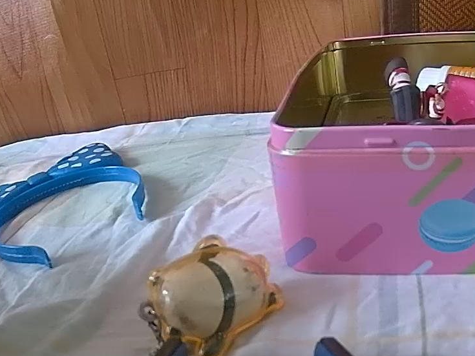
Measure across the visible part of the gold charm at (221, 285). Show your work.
True span: about 5.1 cm
Edges: (160, 342), (254, 255)
Apparent span = sqrt((254 - 160)^2 + (342 - 255)^2) = 128 px
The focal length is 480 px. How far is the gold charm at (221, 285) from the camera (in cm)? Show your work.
Distance from the camera = focal length * true span / apparent span = 480 * 5.1 / 128 = 19.1 cm
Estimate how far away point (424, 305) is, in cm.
19.0
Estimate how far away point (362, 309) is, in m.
0.195
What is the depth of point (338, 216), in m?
0.207
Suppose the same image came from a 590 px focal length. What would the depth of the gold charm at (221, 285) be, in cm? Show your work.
Distance from the camera = focal length * true span / apparent span = 590 * 5.1 / 128 = 23.5 cm
